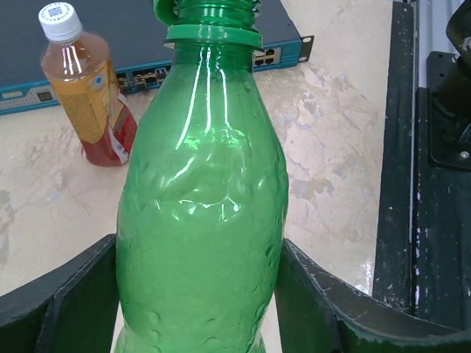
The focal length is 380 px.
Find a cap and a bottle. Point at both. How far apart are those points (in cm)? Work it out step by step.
Cap: at (57, 16), depth ~ 30.9 cm
Bottle: at (75, 61), depth ~ 32.9 cm
Difference across the image ~ 3.2 cm
Depth difference = 32.9 - 30.9 = 2.0 cm
Distance = sqrt(difference across the image**2 + depth difference**2) = sqrt(3.2**2 + 2.0**2) = 3.8 cm
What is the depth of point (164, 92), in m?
0.115
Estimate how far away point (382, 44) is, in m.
0.558
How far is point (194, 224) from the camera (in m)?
0.107
